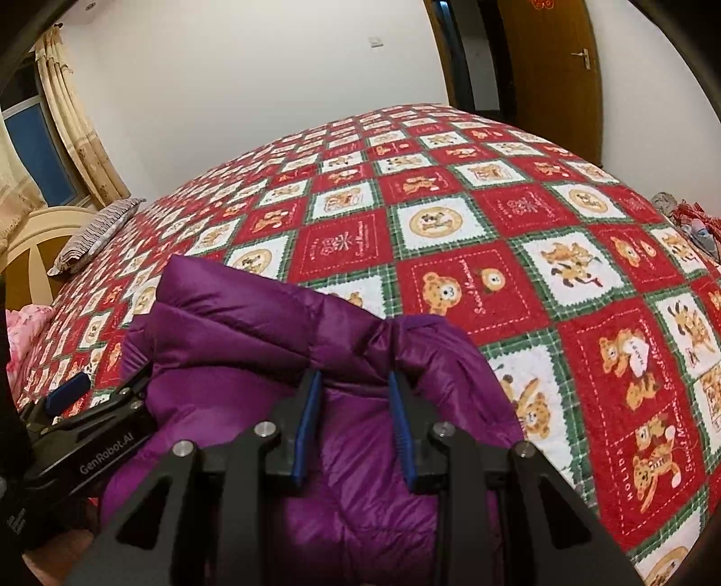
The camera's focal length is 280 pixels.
Q1. What is the depth value of the jacket at (x=270, y=338)? No need to be exact.
A1. 112 millimeters

Q2. What is the depth value of the point at (x=417, y=272)? No need to be exact.
A2. 208 millimeters

Q3. What is the depth value of the point at (x=250, y=96)? No need to be exact.
A3. 1375 millimeters

Q4. What is the depth value of the point at (x=241, y=408)? No need to be exact.
A4. 93 millimeters

Q5. What is the depth value of the point at (x=518, y=153)? No need to be exact.
A5. 316 millimeters

Q6. What is the depth value of the point at (x=448, y=111)? No need to be exact.
A6. 645 millimeters

